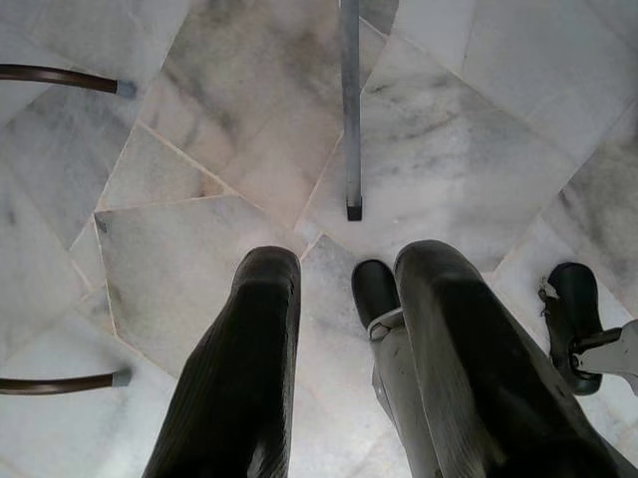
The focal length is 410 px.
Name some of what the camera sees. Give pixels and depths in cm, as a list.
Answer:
- marble floor (200, 149): 64.8 cm

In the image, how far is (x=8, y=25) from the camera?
66.6 cm

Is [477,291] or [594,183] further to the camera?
[594,183]

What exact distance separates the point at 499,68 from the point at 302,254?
16.71 inches

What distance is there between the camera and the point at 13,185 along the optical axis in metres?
0.671

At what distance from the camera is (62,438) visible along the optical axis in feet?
2.236

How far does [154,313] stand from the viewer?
2.167ft

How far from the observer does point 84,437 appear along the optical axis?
67.8cm

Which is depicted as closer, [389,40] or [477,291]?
[477,291]

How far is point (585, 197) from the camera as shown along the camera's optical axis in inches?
24.25

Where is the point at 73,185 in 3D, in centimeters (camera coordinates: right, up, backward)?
(-42.0, 8.6, -66.4)

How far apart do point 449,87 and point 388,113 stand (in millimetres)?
103

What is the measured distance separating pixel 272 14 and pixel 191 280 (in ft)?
1.472

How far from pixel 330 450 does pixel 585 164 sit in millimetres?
606

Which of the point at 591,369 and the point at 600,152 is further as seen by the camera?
the point at 600,152

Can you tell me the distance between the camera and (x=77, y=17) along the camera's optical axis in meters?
0.657

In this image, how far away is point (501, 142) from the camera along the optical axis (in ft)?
2.040

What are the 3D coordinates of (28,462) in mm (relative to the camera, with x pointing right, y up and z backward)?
(-513, -392, -689)
